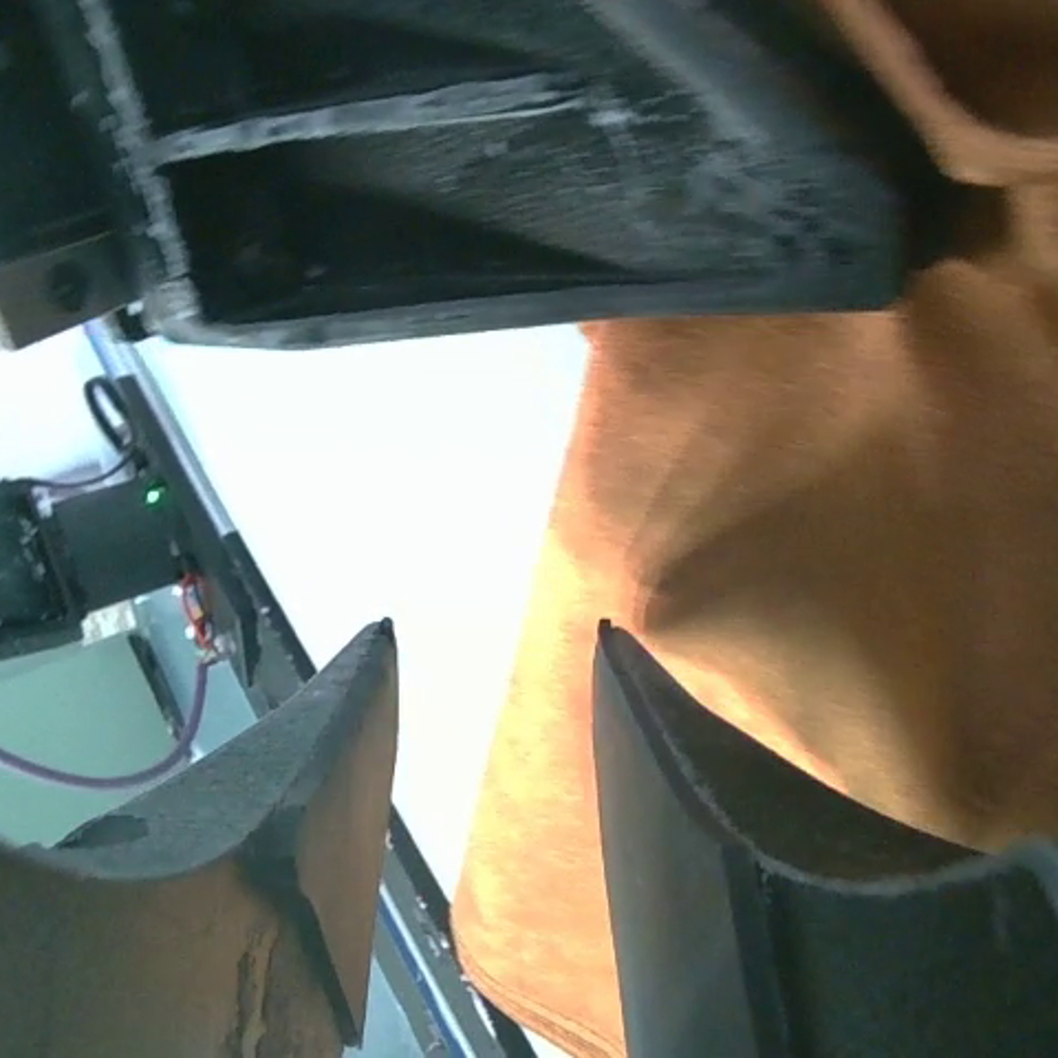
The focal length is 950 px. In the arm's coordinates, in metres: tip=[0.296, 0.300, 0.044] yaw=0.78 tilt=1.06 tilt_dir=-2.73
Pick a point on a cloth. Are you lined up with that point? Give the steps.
Cloth: pixel (999, 527)
Spot straight below the gripper: (555, 614)
Error right in the picture ≈ 0.057 m
Error up in the picture ≈ 0.043 m
Picture right, in the arm's axes = (cos(yaw), sin(yaw)) = (cos(0.78), sin(0.78)) = (0.711, 0.703)
Picture up, in the arm's axes = (-sin(yaw), cos(yaw)) = (-0.703, 0.711)
Move = error right * picture right + error up * picture up = 0.057 * (0.711, 0.703) + 0.043 * (-0.703, 0.711) = (0.010, 0.071) m
Goal = tip + move = (0.296, 0.300) + (0.010, 0.071) = (0.306, 0.371) m
Distance to move = sqrt(0.010^2 + 0.071^2) = 0.072 m
Lined up (within 0.02 m)? 0.072 >= 0.02, so no
